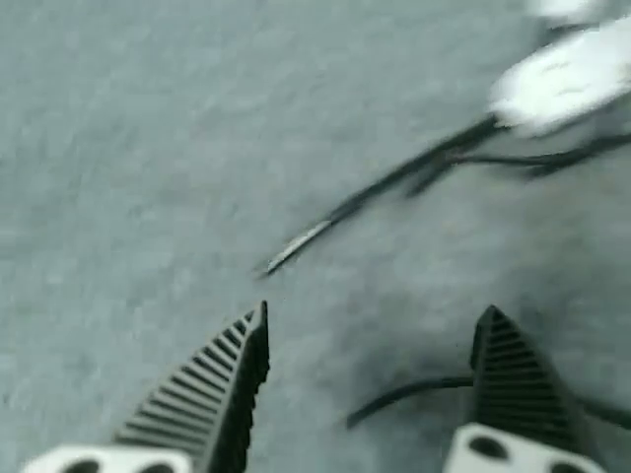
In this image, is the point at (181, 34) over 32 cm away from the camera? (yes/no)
no

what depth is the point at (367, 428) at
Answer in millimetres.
143 mm

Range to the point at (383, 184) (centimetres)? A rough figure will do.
17 cm

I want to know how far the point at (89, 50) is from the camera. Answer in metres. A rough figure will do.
0.22 m

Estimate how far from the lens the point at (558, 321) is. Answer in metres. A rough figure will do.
0.15 m

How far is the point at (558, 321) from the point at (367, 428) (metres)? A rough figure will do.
0.07 m

